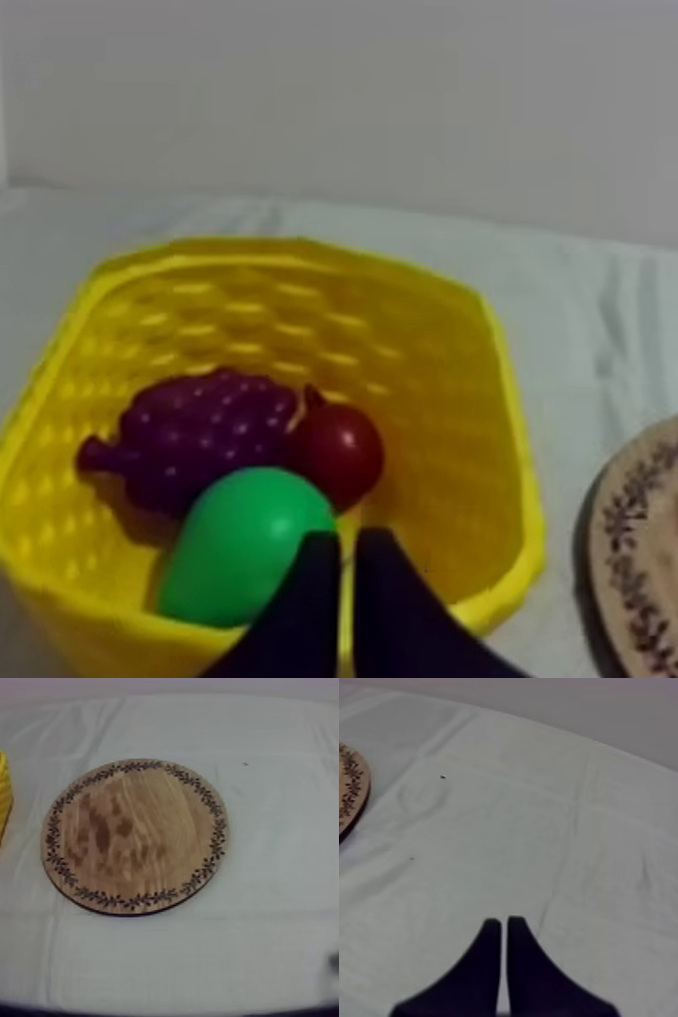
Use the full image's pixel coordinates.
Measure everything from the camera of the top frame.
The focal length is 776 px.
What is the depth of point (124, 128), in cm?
66.9
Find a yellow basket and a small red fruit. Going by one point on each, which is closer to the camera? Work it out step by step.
Yellow basket: at (487, 417), depth ≈ 32.8 cm
Small red fruit: at (339, 451), depth ≈ 37.2 cm
Comparison: 32.8 < 37.2
Closer to the camera: yellow basket
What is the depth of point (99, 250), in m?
0.614
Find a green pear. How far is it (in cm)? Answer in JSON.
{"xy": [239, 541], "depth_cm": 30.5}
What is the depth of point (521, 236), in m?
0.683
